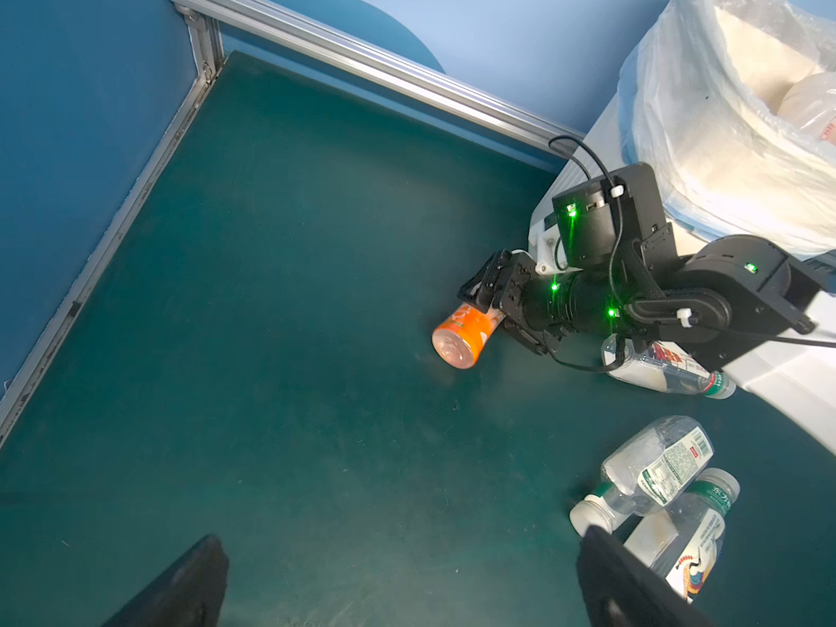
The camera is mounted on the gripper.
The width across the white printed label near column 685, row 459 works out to 44mm.
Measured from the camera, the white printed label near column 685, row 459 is 423mm away.
